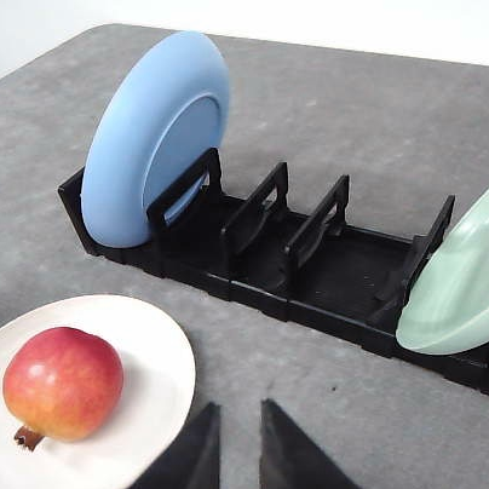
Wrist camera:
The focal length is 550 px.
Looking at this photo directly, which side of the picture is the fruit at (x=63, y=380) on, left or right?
left

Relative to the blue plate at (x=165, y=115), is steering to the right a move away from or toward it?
away from

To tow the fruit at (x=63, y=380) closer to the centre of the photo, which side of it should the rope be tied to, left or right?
right

